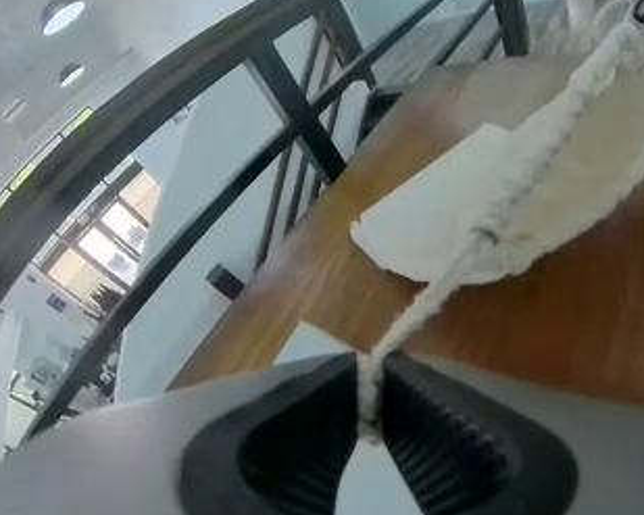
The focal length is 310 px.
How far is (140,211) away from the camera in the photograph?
246.55 inches

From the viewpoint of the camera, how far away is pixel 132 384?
205.0 centimetres

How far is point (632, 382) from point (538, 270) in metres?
0.12

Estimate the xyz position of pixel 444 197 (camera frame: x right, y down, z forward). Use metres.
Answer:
(0.133, -0.064, 0.320)

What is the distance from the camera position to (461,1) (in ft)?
8.54

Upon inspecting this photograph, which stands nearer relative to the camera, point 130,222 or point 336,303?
point 336,303

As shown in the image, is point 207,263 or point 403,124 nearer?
point 403,124

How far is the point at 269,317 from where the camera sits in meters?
0.38

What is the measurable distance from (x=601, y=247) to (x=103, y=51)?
6.69 m

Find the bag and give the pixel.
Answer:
(561, 163)

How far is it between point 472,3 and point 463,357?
4.01m

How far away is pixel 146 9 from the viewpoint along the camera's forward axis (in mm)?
3442

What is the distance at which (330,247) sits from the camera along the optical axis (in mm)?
396

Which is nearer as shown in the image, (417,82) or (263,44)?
(263,44)

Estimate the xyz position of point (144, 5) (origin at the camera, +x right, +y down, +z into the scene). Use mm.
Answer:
(-2691, -3435, 3373)

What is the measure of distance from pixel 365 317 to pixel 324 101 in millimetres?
495

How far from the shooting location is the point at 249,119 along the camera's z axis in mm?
2012

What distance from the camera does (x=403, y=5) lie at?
10.197 ft
